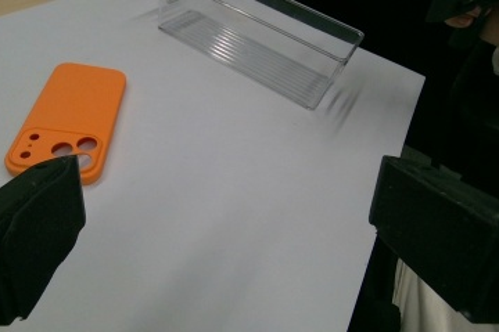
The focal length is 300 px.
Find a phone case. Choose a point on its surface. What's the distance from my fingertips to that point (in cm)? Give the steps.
Where the fingertips would meet: pixel (235, 183), depth ≈ 11.2 cm
Phone case: pixel (68, 121), depth ≈ 27.0 cm
Forward = object depth − fingertip depth = 27.0 − 11.2 = 15.8 cm
Right of the fingertips ≈ -13.5 cm
Down from the fingertips ≈ -4.7 cm
Straight-line distance = √(forward² + right² + down²) = √(15.8² + (-13.5)² + (-4.7)²) = 21.3 cm
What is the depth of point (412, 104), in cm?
43.6
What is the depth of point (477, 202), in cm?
6.5
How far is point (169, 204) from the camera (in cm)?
24.9
